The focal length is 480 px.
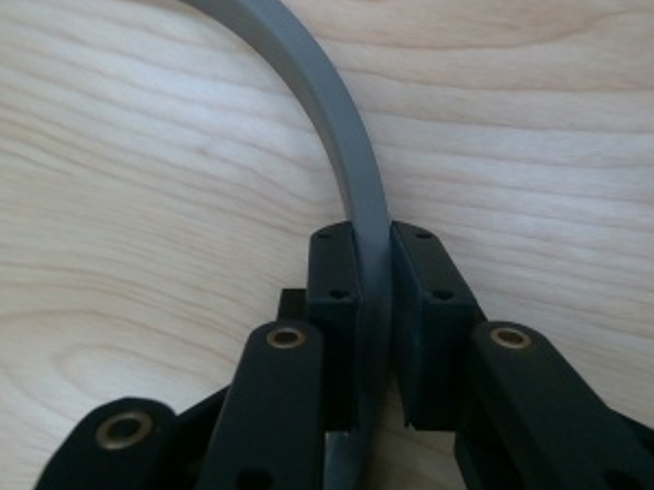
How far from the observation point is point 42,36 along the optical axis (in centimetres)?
13.7

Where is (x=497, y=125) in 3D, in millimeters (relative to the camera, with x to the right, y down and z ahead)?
(44, -31, 122)

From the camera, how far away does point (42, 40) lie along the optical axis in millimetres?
137

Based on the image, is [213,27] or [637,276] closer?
[637,276]

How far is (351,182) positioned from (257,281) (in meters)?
0.037

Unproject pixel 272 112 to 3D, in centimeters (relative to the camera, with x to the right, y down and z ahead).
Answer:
(-1.5, -3.5, 12.7)

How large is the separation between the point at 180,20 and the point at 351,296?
0.105m

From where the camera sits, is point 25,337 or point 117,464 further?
point 25,337

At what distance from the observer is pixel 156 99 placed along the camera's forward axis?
0.426 ft

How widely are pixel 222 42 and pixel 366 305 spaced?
88mm

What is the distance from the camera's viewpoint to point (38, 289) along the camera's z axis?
0.389ft

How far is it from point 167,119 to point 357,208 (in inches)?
2.58

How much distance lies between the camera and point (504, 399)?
0.061 m

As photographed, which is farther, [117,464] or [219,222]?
[219,222]

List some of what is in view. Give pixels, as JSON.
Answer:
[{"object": "ring", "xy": [331, 112]}]

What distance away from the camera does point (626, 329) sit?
10.9cm

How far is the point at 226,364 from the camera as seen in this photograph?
0.366 ft

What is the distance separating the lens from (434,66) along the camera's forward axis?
12.8cm
